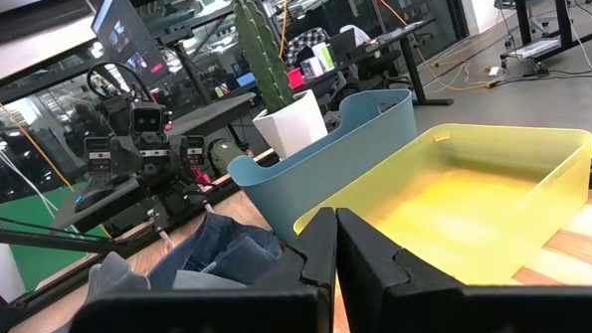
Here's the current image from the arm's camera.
Could you check which is nearer to the camera, the spot at [574, 102] or the spot at [387, 24]? The spot at [574, 102].
Camera distance of the spot at [325, 14]? 3.87 meters.
checking depth order, the spot at [107, 272] or the spot at [128, 26] nearer the camera? The spot at [107, 272].
Along the viewing direction, how far away is the spot at [457, 40]? 4.54 meters.
